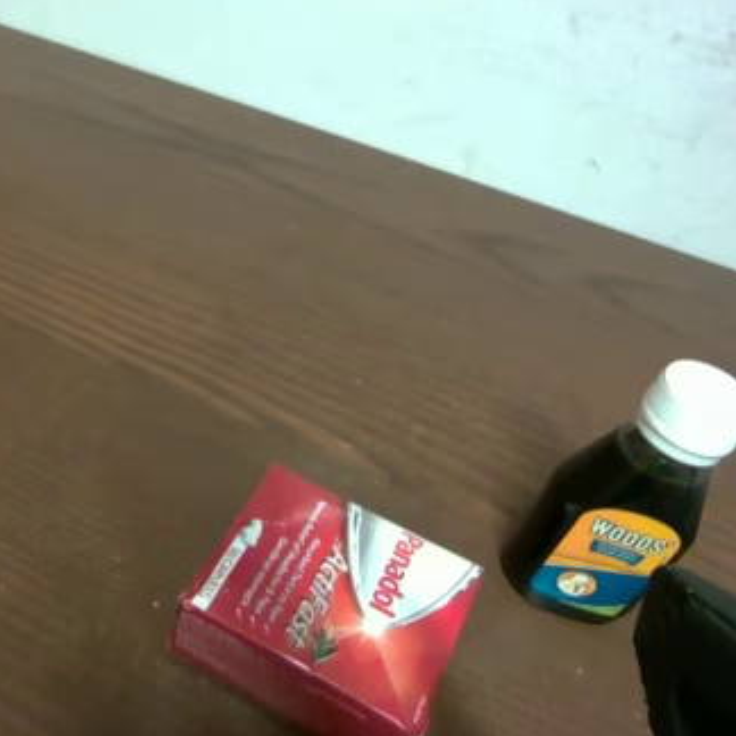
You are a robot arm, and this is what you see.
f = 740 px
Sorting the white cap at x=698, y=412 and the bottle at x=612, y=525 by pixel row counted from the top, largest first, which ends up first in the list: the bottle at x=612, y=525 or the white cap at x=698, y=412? the bottle
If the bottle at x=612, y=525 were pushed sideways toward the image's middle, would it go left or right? left
